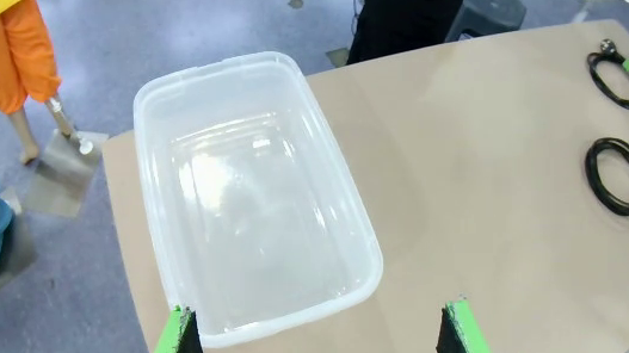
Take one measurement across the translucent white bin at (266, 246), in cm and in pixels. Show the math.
Real size ~ 21.3 cm
Opposite edges: (150, 227), (345, 164)
Size in the image = sqrt((345 - 150)**2 + (227 - 164)**2) = 205 px
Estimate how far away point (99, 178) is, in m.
1.543
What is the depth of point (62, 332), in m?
1.269
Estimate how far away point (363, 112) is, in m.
0.640
